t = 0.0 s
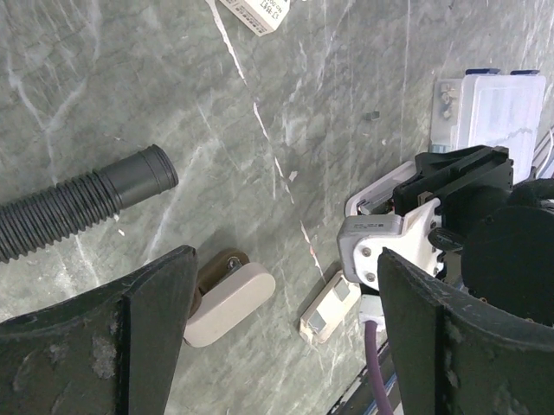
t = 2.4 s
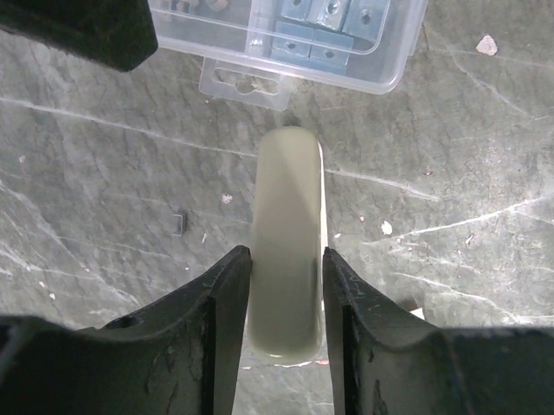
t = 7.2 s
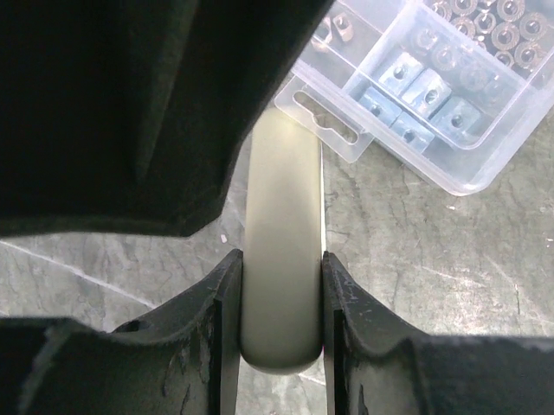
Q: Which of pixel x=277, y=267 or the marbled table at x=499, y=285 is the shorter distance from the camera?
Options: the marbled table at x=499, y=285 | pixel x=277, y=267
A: pixel x=277, y=267
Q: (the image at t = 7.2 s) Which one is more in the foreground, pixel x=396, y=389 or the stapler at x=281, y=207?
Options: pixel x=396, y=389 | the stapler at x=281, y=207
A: pixel x=396, y=389
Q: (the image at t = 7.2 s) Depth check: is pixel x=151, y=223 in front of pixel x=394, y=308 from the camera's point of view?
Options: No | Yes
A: Yes
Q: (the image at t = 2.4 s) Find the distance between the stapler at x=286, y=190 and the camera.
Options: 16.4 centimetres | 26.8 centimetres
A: 16.4 centimetres
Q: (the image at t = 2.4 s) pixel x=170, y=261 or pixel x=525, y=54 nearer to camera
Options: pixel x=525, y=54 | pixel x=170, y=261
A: pixel x=525, y=54
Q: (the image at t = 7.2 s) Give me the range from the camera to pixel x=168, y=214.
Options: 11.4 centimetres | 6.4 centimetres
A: 6.4 centimetres
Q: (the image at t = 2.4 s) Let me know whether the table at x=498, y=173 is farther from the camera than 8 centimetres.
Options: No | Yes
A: Yes
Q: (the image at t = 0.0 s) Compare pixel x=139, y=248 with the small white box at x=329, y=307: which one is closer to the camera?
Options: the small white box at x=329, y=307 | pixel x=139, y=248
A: pixel x=139, y=248
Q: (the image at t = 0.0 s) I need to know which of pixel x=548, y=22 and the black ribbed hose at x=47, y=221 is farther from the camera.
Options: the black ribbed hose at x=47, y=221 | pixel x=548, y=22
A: pixel x=548, y=22
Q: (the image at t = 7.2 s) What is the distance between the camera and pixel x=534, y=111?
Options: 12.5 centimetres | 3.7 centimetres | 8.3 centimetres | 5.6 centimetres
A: 12.5 centimetres
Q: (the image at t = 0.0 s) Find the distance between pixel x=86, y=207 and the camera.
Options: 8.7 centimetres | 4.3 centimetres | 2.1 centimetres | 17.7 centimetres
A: 17.7 centimetres
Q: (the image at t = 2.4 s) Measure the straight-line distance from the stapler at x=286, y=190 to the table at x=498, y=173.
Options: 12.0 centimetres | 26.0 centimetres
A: 12.0 centimetres
